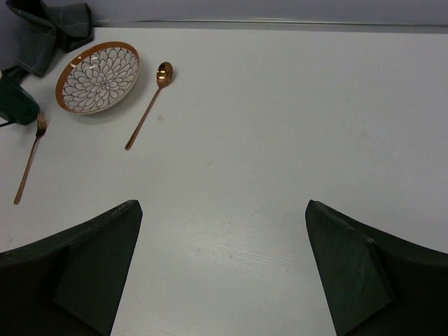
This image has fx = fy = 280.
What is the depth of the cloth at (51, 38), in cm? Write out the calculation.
Actual size ≈ 17.7 cm
Edges: (22, 38), (92, 38)
Size in pixels = 92 - 22 = 70 px
Distance from the camera = focal length × actual size / size in pixels = 280 × 17.7 / 70 = 70.8 cm
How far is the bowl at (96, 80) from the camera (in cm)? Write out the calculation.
Actual size ≈ 20.1 cm
Edges: (57, 99), (139, 58)
Size in pixels = √((139 - 57)² + (99 - 58)²) = 92 px
Distance from the camera = focal length × actual size / size in pixels = 280 × 20.1 / 92 = 61.2 cm
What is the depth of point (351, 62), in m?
0.50
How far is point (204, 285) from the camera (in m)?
0.39
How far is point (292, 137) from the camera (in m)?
0.46
